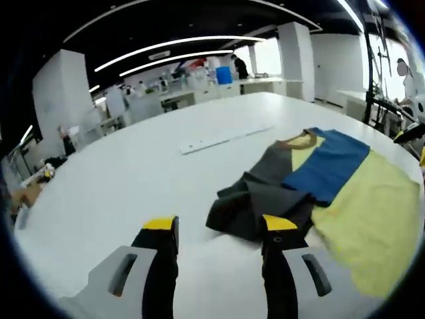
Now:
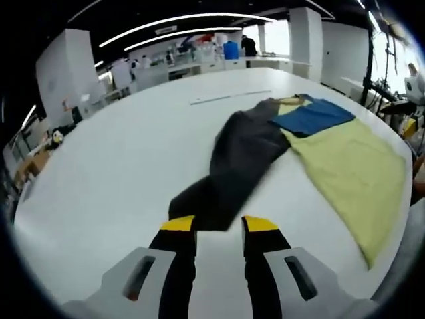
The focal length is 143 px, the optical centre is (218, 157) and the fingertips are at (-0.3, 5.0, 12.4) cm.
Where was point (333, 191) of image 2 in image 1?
[357, 273]
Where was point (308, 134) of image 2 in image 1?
[332, 198]
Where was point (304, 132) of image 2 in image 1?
[327, 197]
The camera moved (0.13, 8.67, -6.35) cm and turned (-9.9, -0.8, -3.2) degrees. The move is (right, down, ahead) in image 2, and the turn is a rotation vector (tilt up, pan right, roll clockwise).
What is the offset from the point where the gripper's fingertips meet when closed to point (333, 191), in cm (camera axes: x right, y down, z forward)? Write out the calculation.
In image 1: (357, 273)
Lens distortion: too large to triangulate
Depth: about 13.8 cm
Right of the camera: about 15.2 cm
Down from the camera: about 4.5 cm
Offset = (right, down, depth) - fingertips = (15.2, 4.5, 13.8) - (-0.3, 5.0, 12.4) = (15.5, -0.5, 1.4) cm
Between the fingers? no
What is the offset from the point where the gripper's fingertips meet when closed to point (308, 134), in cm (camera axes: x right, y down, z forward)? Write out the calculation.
In image 1: (332, 198)
Lens distortion: too large to triangulate
Depth: about 22.4 cm
Right of the camera: about 16.8 cm
Down from the camera: about -4.3 cm
Offset = (right, down, depth) - fingertips = (16.8, -4.3, 22.4) - (-0.3, 5.0, 12.4) = (17.1, -9.3, 10.0) cm
Between the fingers? no
